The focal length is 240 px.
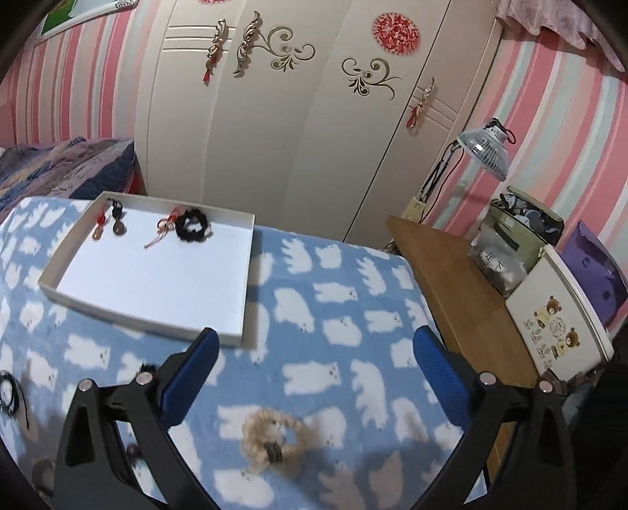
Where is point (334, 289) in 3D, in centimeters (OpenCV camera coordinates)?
(3.3, 5.3, 39.8)

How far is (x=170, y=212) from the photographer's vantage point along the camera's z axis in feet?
1.27

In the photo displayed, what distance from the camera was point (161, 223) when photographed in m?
0.37

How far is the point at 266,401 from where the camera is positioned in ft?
0.79

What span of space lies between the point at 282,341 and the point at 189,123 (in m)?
1.00

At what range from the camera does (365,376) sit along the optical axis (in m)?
0.30

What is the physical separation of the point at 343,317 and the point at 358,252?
0.583 ft

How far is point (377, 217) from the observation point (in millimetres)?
1312

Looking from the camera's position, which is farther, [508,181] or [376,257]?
[508,181]

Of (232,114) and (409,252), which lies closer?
(409,252)

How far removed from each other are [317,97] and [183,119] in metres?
0.59

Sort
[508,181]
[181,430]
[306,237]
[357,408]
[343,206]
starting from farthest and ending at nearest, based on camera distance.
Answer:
[343,206], [508,181], [306,237], [357,408], [181,430]

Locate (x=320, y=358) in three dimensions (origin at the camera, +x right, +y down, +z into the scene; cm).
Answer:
(0.8, 13.4, 30.3)

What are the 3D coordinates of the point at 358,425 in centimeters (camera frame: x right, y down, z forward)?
(5.4, 20.8, 24.5)

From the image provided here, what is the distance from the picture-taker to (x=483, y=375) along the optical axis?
0.204ft

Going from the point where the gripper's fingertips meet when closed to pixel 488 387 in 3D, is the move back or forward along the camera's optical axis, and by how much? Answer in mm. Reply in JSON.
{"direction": "back", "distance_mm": 74}

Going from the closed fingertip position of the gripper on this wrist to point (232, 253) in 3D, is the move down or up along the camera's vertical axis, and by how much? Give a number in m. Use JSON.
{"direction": "up", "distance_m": 0.044}

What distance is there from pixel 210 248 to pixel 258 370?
21.7 cm

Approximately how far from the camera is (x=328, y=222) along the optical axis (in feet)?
4.28

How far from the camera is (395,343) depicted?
0.35 m

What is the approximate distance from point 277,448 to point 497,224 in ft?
2.92

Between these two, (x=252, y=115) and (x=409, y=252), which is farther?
(x=252, y=115)

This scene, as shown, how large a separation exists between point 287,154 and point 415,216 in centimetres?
65.8

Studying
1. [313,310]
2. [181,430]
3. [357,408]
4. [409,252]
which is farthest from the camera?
[409,252]

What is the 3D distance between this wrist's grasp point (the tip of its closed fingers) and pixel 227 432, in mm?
192

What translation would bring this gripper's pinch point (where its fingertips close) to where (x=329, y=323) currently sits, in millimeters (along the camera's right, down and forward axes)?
(21, 60, 219)

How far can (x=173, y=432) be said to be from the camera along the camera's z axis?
173mm
